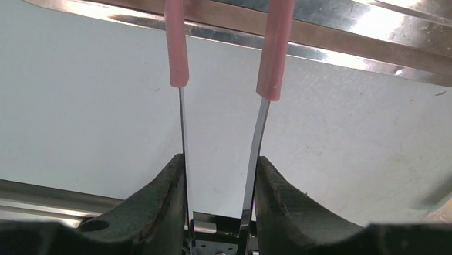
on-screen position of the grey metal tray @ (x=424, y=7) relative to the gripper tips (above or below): above
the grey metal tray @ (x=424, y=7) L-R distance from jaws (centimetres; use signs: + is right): 13.0
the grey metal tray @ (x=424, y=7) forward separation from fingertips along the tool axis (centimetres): 11.0
